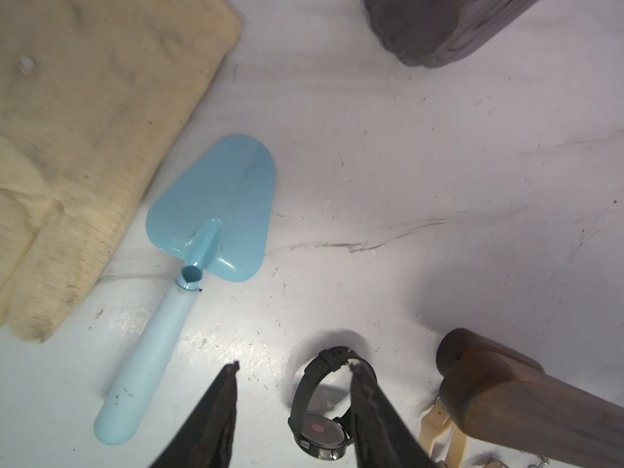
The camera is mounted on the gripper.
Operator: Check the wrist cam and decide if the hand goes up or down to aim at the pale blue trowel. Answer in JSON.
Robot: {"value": "up"}
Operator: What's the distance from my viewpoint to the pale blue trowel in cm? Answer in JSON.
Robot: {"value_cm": 16}
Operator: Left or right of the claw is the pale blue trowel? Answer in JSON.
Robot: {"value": "left"}
